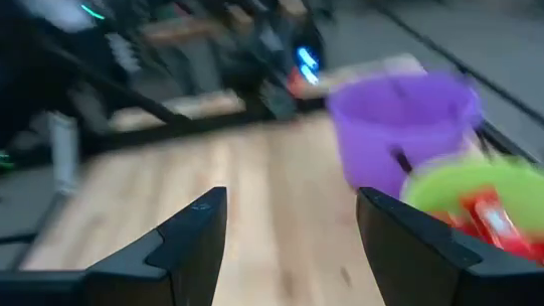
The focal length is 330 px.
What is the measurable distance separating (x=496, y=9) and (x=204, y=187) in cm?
307.7

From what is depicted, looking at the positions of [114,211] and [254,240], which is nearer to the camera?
[254,240]

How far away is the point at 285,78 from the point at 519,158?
1.309 feet

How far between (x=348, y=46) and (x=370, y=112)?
216.0 centimetres

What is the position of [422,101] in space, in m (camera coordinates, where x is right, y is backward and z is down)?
(0.221, -0.481, -0.076)

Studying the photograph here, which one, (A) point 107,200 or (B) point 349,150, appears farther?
(A) point 107,200

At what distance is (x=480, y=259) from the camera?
0.064 m

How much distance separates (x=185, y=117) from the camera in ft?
2.204

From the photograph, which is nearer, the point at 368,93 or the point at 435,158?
the point at 435,158

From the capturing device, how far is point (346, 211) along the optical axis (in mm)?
442

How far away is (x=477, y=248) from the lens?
0.068 meters

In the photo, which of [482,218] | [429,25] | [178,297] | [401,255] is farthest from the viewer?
[429,25]

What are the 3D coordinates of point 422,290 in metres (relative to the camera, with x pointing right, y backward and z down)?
(0.034, -0.074, 0.031)

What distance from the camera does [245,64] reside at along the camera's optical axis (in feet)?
1.962

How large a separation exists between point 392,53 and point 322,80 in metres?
1.785

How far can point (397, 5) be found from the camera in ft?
10.246

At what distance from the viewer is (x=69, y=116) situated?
0.631 m

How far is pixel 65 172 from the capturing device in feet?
2.007

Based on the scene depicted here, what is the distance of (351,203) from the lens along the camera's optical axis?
1.477ft

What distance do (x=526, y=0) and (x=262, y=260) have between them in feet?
10.723

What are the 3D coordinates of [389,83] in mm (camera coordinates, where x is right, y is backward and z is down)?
(176, -491, -105)

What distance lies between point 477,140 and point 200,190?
440mm

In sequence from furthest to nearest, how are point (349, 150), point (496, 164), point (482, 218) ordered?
point (349, 150), point (496, 164), point (482, 218)
